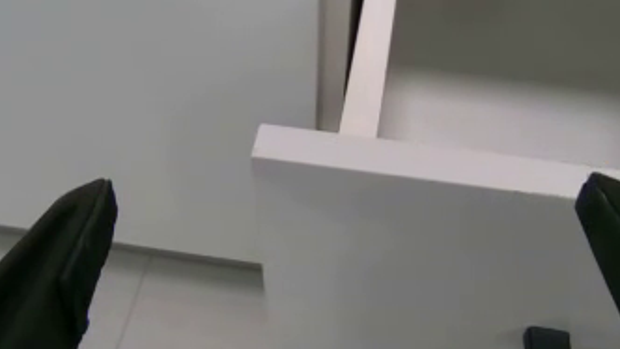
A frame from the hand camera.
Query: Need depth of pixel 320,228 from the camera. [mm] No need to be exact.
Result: It's about 243 mm away.
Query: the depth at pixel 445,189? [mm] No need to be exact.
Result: 212 mm, roughly.
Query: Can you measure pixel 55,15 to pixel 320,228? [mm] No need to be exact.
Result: About 308 mm apart.
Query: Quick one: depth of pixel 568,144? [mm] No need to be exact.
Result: Maybe 468 mm.
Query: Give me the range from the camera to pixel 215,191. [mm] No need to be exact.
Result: I'd say 561 mm.
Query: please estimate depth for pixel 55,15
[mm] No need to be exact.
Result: It's roughly 448 mm from the lens.
